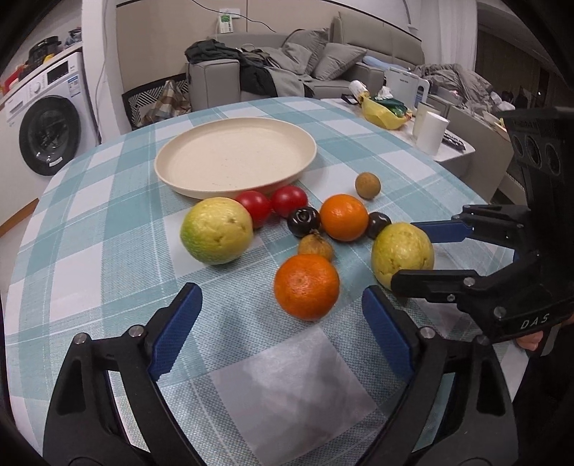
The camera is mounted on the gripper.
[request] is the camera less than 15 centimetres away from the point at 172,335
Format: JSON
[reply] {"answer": true}
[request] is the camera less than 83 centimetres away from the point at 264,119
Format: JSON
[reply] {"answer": true}
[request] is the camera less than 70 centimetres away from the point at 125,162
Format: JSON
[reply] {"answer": true}
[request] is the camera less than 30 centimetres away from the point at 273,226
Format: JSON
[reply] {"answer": true}
